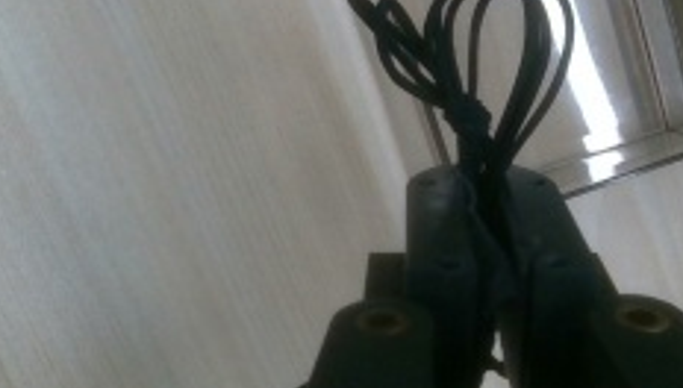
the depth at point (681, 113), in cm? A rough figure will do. Around 18 centimetres.
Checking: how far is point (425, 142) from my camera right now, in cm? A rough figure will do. It's 18 centimetres away.
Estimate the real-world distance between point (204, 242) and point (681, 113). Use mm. Best guess: 142 millimetres.
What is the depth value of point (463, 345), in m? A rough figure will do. Maybe 0.08 metres.
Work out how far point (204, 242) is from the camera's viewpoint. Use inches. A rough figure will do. It's roughly 7 inches from the lens.
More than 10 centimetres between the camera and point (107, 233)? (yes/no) Yes.
